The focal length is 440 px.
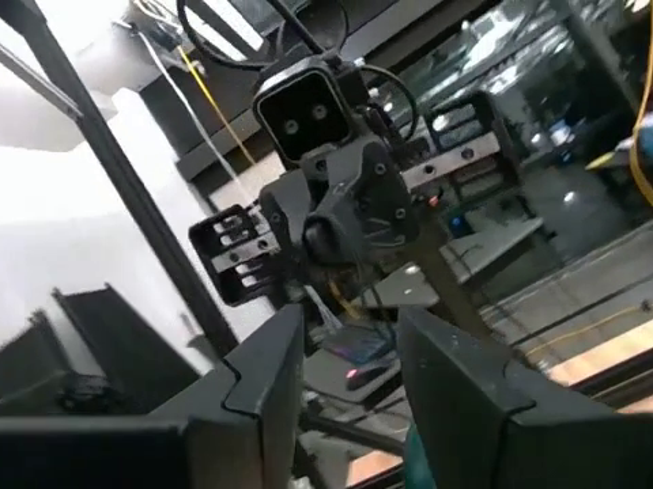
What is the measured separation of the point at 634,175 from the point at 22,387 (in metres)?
3.46

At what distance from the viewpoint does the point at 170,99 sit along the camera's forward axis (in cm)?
388.2

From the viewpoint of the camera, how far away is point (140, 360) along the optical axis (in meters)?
2.95

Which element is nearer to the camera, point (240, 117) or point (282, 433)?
point (282, 433)

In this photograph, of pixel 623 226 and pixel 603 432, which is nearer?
pixel 603 432

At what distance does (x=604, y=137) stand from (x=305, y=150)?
4232mm

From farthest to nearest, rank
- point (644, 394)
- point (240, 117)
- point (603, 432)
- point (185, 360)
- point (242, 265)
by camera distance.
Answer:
point (240, 117) → point (185, 360) → point (644, 394) → point (242, 265) → point (603, 432)

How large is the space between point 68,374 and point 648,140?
129.15 inches

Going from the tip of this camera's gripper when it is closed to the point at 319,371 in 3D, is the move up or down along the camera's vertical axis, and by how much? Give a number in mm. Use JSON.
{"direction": "down", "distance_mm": 388}

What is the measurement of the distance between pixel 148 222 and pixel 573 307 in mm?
3197

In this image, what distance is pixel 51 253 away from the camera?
290.9 cm

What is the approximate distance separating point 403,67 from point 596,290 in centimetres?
245.1

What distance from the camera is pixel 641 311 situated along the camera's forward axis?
2.62 meters

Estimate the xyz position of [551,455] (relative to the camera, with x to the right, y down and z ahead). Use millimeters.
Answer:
(25, 24, 49)

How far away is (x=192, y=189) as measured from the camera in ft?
13.13

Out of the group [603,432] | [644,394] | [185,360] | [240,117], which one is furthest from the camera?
[240,117]

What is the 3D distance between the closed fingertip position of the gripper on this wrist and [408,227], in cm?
12.2

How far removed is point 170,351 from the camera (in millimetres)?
3395

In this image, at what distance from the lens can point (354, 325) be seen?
1.59 meters

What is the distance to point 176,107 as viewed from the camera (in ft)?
12.77

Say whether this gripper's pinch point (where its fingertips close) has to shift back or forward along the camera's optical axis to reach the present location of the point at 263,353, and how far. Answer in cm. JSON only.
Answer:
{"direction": "back", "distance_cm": 3.3}

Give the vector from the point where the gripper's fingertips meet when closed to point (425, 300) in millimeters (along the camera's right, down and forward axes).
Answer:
(256, 133, 1075)

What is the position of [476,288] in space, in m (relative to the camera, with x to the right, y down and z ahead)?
(0.413, 0.122, 1.217)

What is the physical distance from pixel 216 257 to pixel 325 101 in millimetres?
111

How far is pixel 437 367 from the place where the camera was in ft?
0.26

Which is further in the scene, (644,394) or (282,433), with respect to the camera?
(644,394)

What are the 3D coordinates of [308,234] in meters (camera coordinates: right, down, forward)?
(-0.007, -0.004, 0.176)
